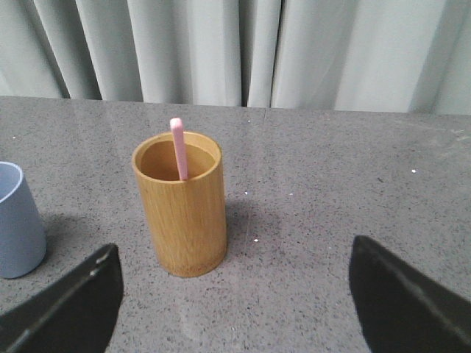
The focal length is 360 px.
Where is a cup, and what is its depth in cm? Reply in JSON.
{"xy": [185, 211], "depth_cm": 31.3}
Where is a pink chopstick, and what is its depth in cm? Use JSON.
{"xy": [175, 123], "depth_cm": 21.9}
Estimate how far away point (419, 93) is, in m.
0.618
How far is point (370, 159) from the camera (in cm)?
52.9
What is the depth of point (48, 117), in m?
0.646
